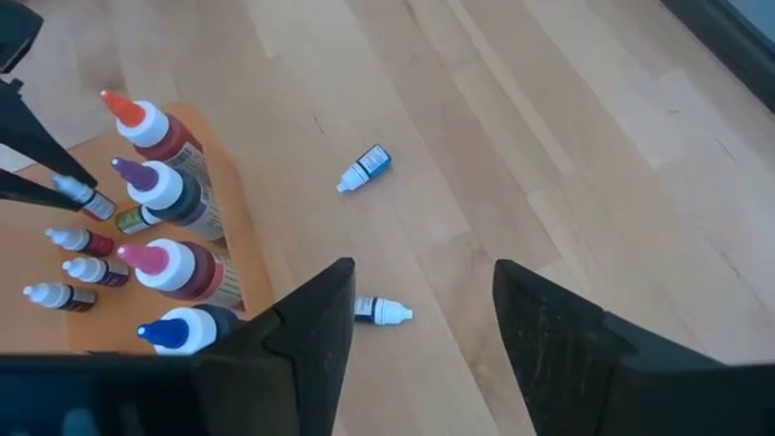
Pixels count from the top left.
1. What is the up/down distance the TCP must travel in the tool frame to align with the small dark food coloring bottle at (57, 296)?
down 3.9 inches
2. Exercise: find the lateral displacement from the fingertips to the small dark food coloring bottle at (57, 296).
left 10.0 inches
3. How far forward must the end effector still travel before its fingertips draw even with the small dark food coloring bottle at (57, 296)?
5.9 inches
